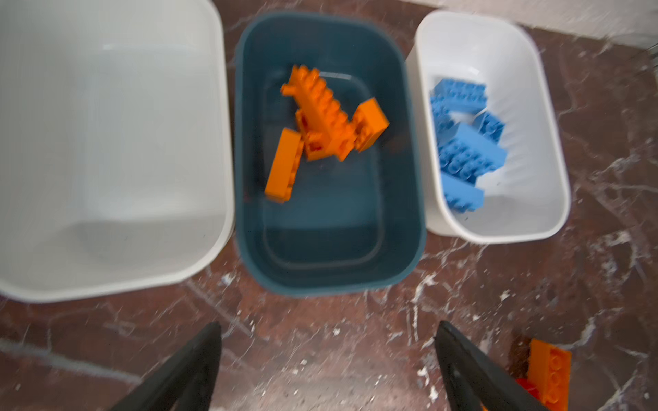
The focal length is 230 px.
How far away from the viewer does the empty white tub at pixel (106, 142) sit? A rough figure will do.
23 cm.

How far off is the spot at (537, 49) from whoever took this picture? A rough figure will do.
Looks like 38 cm.

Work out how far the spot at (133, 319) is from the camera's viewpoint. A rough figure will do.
Approximately 21 cm.

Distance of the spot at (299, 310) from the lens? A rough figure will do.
About 24 cm from the camera.

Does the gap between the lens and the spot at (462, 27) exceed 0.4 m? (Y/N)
N

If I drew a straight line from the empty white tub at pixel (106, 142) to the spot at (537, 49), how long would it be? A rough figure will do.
It's about 61 cm.

